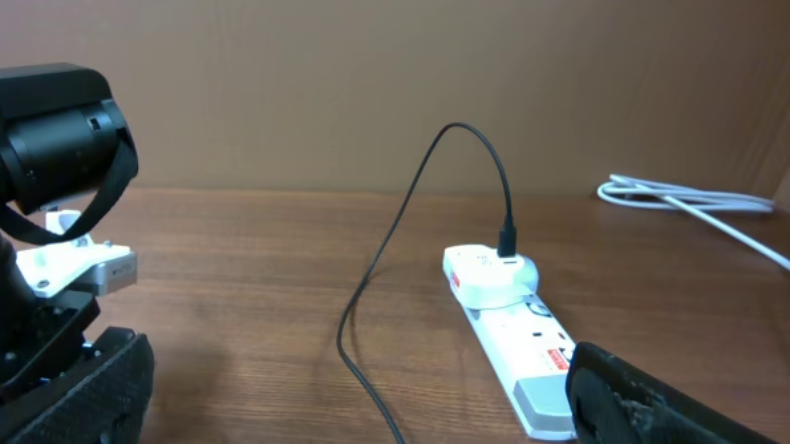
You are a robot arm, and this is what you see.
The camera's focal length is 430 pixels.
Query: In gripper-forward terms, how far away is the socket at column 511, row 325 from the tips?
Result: About 202 mm
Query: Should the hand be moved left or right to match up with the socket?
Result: Right
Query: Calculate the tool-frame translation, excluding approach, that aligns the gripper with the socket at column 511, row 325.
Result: Right: 119 mm; down: 160 mm
